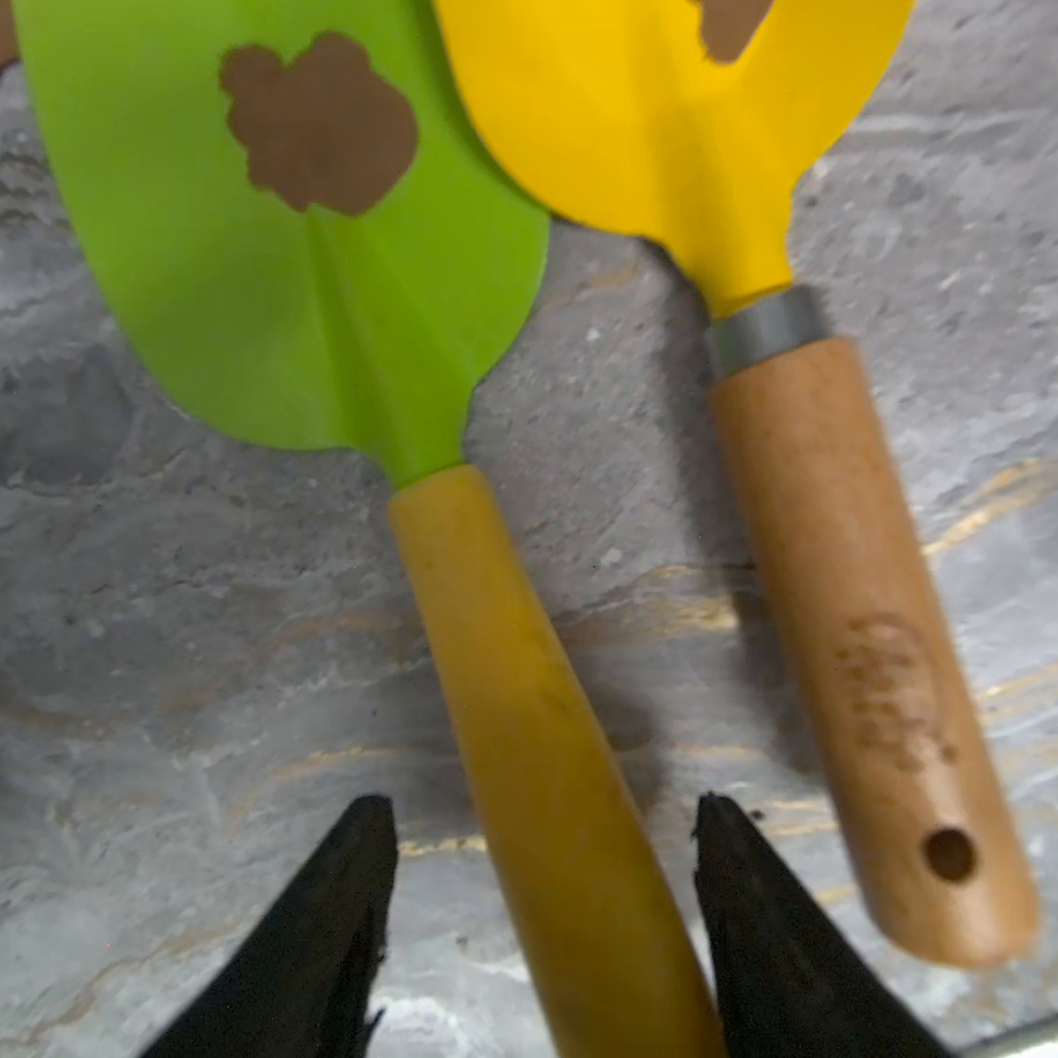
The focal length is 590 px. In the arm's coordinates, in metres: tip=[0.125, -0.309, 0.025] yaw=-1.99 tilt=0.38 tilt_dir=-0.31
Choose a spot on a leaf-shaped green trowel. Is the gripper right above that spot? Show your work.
Leaf-shaped green trowel: pixel (303, 301)
Going straight down, the gripper lands at: (550, 835)
Offset right in the picture ≈ -0.043 m
Offset up in the picture ≈ 0.082 m
Picture right, in the arm's axes = (cos(yaw), sin(yaw)) = (cos(-1.99), sin(-1.99)) = (-0.407, -0.913)
Picture up, in the arm's axes = (-sin(yaw), cos(yaw)) = (0.913, -0.407)
Move = offset right · picture right + offset up · picture up = -0.043 · (-0.407, -0.913) + 0.082 · (0.913, -0.407) = (0.092, 0.006) m
Target = tip + move = (0.125, -0.309) + (0.092, 0.006) = (0.217, -0.303) m
Length of the move = √(0.092² + 0.006²) = 0.092 m
Lined up (within 0.02 m)? 0.092 ≥ 0.02, so no
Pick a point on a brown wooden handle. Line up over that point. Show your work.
Brown wooden handle: pixel (854, 600)
Going straight down, the gripper lands at: (550, 835)
Offset right in the picture ≈ 0.043 m
Offset up in the picture ≈ 0.039 m
Picture right, in the arm's axes = (cos(yaw), sin(yaw)) = (cos(-1.99), sin(-1.99)) = (-0.407, -0.913)
Picture up, in the arm's axes = (-sin(yaw), cos(yaw)) = (0.913, -0.407)
Move = offset right · picture right + offset up · picture up = 0.043 · (-0.407, -0.913) + 0.039 · (0.913, -0.407) = (0.018, -0.055) m
Target = tip + move = (0.125, -0.309) + (0.018, -0.055) = (0.143, -0.364) m
Length of the move = √(0.018² + (-0.055)²) = 0.058 m
Lined up to begin with (within 0.02 m)? 0.058 ≥ 0.02, so no
